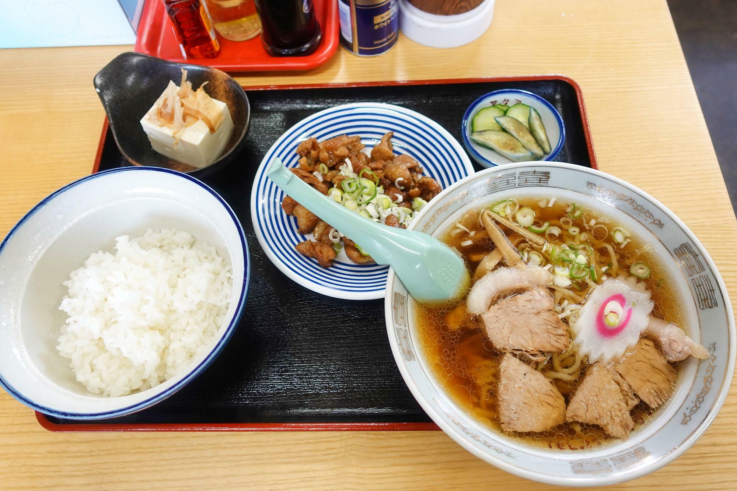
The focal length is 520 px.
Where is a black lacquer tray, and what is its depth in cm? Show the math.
Position in the image: (302, 323)
Endpoints: (196, 430), (470, 80)
Size in the image = √((470 − 196)² + (430 − 80)²) = 444 px
Actual size ≈ 32.1 cm
Distance = focal length × actual size ÷ size in the image = 520 × 32.1 ÷ 444 = 37.6 cm
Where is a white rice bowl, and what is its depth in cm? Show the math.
Position in the image: (142, 311)
Endpoints: (73, 368), (216, 251)
Size in the image = √((216 − 73)² + (368 − 251)²) = 185 px
Actual size ≈ 13.0 cm
Distance = focal length × actual size ÷ size in the image = 520 × 13.0 ÷ 185 = 36.5 cm
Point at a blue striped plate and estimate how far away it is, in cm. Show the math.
Position in the image: (370, 131)
Endpoints: (277, 266), (418, 114)
Size in the image = √((418 − 277)² + (266 − 114)²) = 207 px
Actual size ≈ 16.9 cm
Distance = focal length × actual size ÷ size in the image = 520 × 16.9 ÷ 207 = 42.5 cm
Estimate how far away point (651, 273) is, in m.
0.334
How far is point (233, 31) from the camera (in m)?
0.507
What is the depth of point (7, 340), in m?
0.339
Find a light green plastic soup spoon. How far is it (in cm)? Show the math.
Position in the image: (385, 242)
Endpoints: (267, 170), (465, 290)
Size in the image = √((465 − 267)² + (290 − 170)²) = 232 px
Actual size ≈ 14.7 cm
Distance = focal length × actual size ÷ size in the image = 520 × 14.7 ÷ 232 = 32.9 cm
